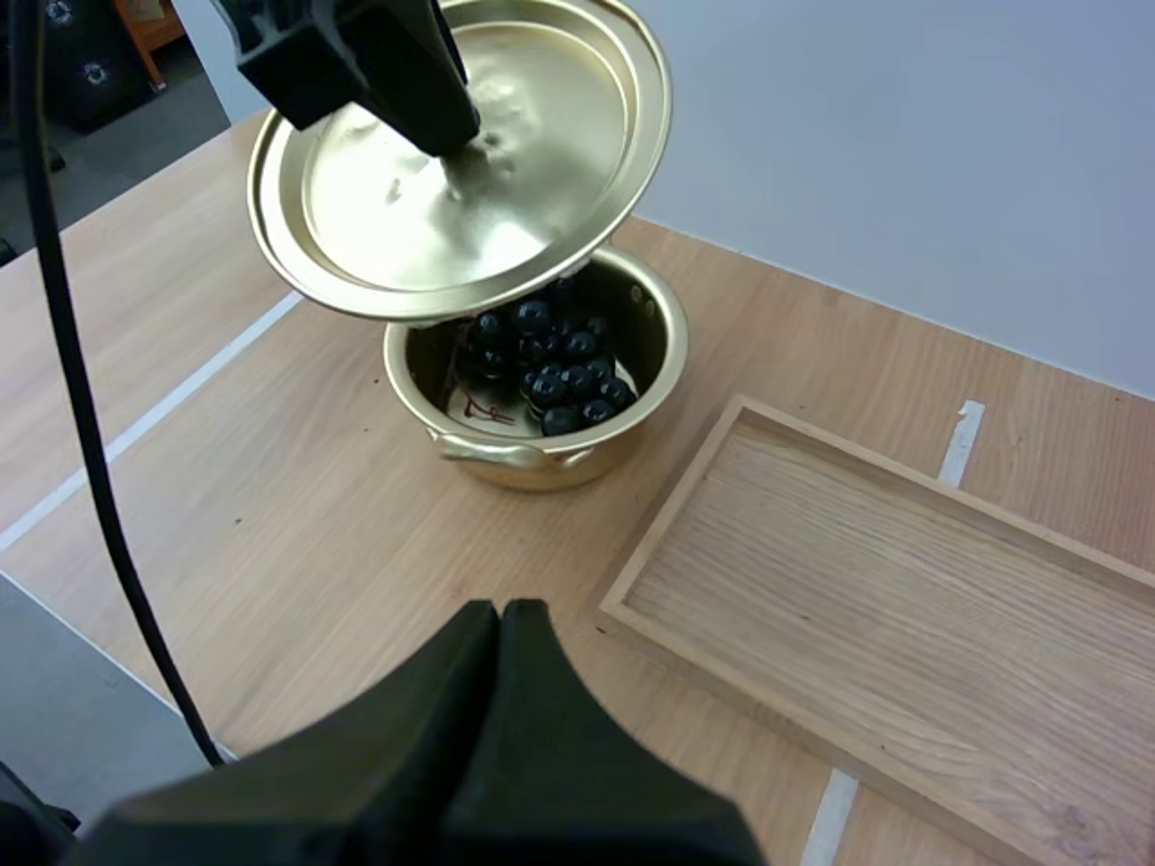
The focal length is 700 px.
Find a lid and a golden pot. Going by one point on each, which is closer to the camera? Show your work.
Lid: pixel (383, 230), depth ≈ 26.2 cm
Golden pot: pixel (508, 455), depth ≈ 30.8 cm
Depths: 26.2 < 30.8
Answer: lid
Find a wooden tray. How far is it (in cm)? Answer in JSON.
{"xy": [960, 654], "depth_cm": 33.6}
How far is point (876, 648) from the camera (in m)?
0.339
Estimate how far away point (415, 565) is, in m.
0.379
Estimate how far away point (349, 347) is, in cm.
47.7
